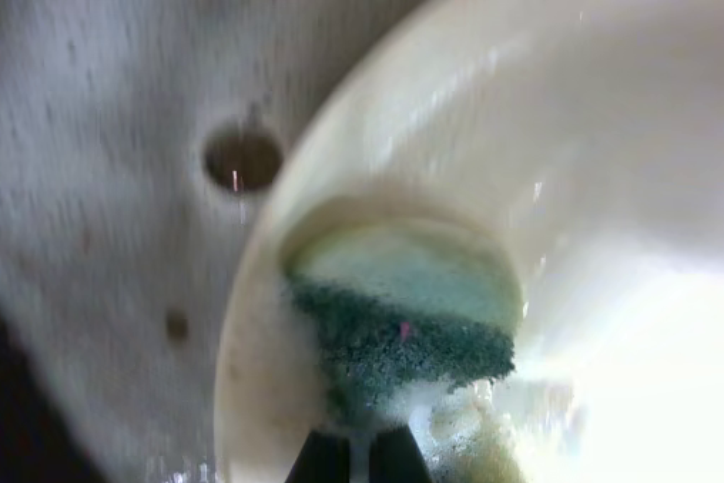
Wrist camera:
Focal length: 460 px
> Give me the width of the green sponge at [402, 284], please.
approximately 1.6 inches
> What's the distance from my viewpoint to the green sponge at [402, 284]?
approximately 3.4 inches
